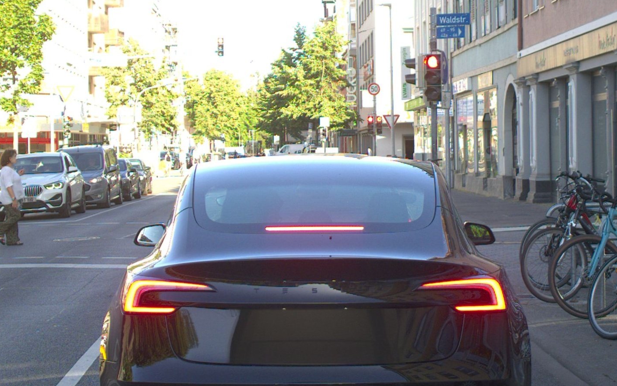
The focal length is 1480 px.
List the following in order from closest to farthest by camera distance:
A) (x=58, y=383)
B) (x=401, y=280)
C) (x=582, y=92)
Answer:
(x=401, y=280), (x=58, y=383), (x=582, y=92)

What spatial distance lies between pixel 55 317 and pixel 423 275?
316 inches

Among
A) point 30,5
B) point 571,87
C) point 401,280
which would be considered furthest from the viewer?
point 30,5

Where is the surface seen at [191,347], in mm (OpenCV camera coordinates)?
(-448, 584, 5688)

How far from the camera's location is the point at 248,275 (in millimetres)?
5711

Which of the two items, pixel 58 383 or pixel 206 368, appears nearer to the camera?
pixel 206 368

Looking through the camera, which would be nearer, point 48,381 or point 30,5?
point 48,381

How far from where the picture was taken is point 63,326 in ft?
41.8

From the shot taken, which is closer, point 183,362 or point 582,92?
point 183,362

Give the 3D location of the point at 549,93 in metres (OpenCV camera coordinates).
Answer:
(6.05, -2.49, 37.25)

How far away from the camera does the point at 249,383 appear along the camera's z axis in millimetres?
5632

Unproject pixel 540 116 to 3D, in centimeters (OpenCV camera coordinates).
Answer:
(610, -198, 3896)

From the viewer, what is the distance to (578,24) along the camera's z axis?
3360 centimetres

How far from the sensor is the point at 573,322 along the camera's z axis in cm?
1249

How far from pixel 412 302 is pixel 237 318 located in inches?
26.8

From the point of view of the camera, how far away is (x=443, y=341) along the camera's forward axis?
18.7 feet

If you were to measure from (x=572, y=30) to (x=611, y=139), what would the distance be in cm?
347

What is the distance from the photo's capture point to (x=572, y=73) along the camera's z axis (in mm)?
34340

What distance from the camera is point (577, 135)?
115 ft

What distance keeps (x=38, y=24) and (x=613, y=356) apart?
142 feet

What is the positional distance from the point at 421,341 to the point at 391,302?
0.63 ft

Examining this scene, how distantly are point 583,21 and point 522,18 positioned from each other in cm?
891

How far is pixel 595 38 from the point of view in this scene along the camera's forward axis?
31.3 meters
